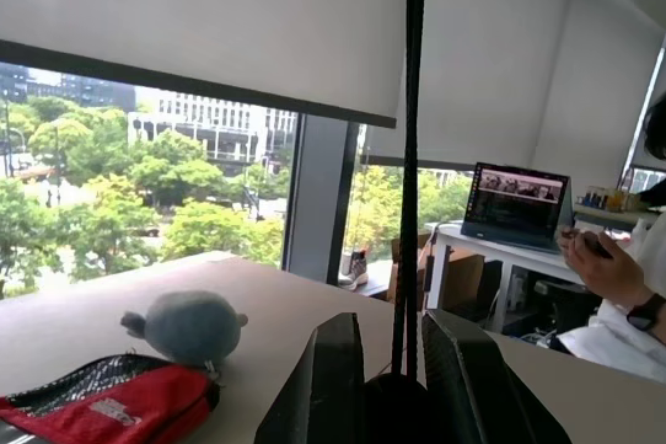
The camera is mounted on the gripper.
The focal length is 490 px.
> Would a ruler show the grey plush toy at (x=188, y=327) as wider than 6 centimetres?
yes
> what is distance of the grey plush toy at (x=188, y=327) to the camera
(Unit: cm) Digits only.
40.4
